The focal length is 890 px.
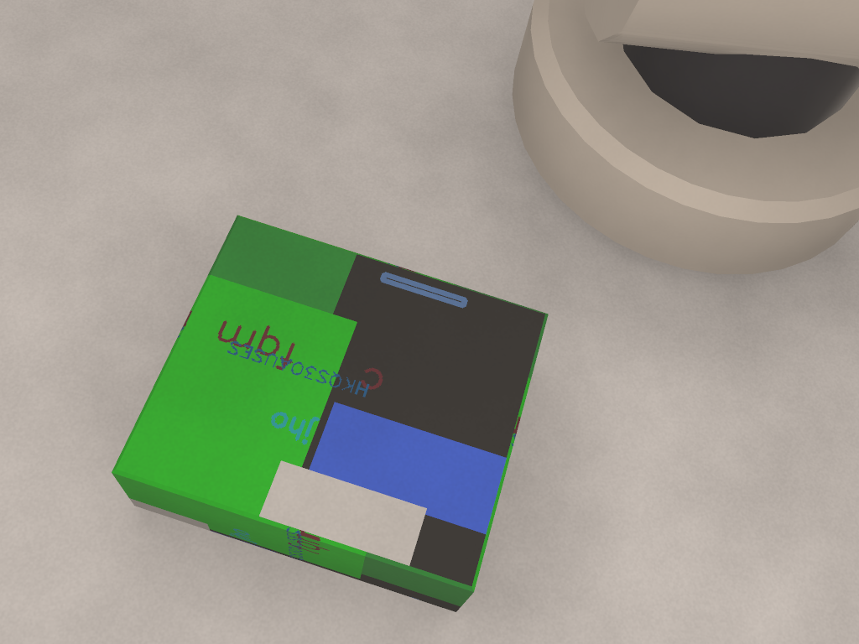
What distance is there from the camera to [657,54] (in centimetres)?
23.4

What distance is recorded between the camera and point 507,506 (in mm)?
221

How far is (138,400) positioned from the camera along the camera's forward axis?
0.731ft

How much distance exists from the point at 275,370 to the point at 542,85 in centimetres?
11.0

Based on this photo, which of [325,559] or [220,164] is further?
[220,164]

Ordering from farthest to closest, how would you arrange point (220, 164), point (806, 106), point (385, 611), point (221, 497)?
point (220, 164) > point (806, 106) > point (385, 611) > point (221, 497)

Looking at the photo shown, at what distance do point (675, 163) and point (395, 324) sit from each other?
8.6 centimetres

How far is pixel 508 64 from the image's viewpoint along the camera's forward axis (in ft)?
0.94

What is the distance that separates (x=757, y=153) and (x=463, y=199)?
0.08 meters

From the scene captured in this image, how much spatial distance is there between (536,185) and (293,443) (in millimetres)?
117

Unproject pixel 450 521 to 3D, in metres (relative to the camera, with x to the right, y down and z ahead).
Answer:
(0.004, 0.043, 0.189)

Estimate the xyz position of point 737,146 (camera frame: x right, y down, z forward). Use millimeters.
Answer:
(82, -47, 236)

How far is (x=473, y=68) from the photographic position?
0.933 ft

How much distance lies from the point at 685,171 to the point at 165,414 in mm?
142

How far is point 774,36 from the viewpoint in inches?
7.72

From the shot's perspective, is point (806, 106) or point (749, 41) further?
point (806, 106)

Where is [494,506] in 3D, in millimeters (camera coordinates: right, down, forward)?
(14, 40, 192)

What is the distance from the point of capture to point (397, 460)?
19.4 centimetres

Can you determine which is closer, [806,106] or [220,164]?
[806,106]

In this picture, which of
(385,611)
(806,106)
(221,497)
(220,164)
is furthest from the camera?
(220,164)

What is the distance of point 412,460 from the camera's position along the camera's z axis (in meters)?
0.19

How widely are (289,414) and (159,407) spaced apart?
0.03 m

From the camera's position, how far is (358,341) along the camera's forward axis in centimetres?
20.6
